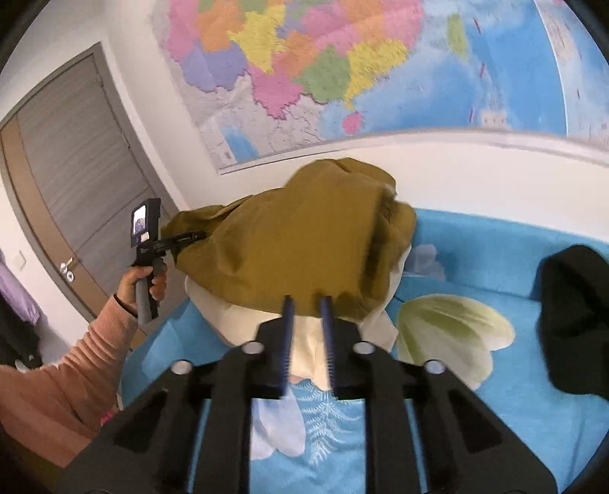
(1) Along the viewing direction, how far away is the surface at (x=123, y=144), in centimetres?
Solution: The camera is 98.4 centimetres from the surface at (x=123, y=144).
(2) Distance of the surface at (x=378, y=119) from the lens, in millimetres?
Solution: Roughly 233 millimetres from the viewpoint.
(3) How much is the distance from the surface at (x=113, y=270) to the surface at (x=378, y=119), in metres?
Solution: Straight line: 1.546 metres.
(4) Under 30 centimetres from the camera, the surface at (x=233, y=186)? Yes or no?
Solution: No
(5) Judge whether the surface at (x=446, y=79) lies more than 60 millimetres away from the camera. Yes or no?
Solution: Yes
